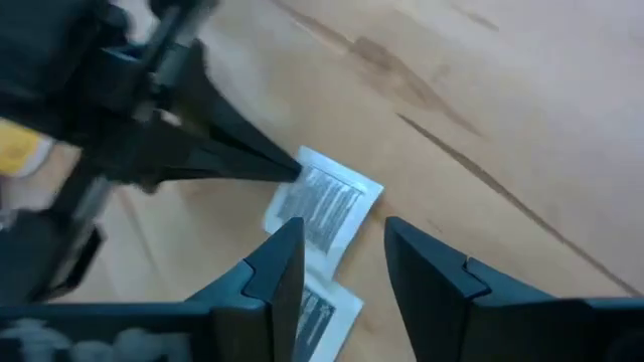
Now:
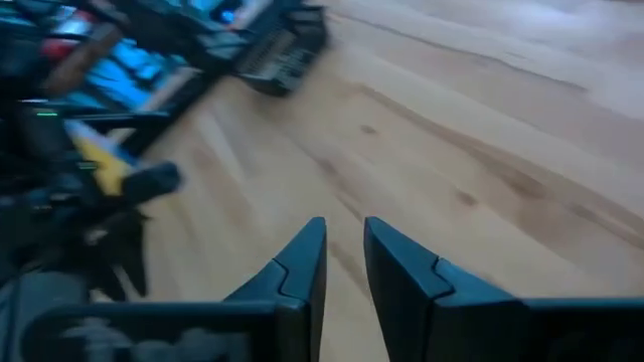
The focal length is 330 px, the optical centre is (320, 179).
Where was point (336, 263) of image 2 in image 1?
hidden
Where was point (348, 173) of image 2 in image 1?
[432, 65]
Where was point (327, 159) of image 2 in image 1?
[372, 39]
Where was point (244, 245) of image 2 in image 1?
[220, 239]
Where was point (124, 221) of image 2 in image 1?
moved
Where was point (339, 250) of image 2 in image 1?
hidden
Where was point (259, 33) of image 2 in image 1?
out of view
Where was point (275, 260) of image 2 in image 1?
on the gripper
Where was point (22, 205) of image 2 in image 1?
moved
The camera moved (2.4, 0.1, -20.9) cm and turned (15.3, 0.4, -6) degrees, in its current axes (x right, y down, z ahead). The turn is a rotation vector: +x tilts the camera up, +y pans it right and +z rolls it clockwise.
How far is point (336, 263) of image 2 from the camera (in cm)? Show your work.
Match in image 1: hidden, so can't triangulate
Estimated depth: about 32.3 cm
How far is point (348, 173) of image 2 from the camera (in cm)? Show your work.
Match in image 1: (432, 65)
Lens distortion: small
With the camera's turn undone = (432, 65) rotated by (-15.3, -0.4, 6) degrees = (430, 169)
Disparity in x = 430 - 348 = 82 px
Pixels from centre = 430 - 320 = 110 px
Depth = (focal length * move right - pixels from centre * move ahead) / disparity = (330 * 2.4 - 110 * (-20.9)) / 82 = (792 - (-2299)) / 82 = 3091 / 82 = 37.7 cm
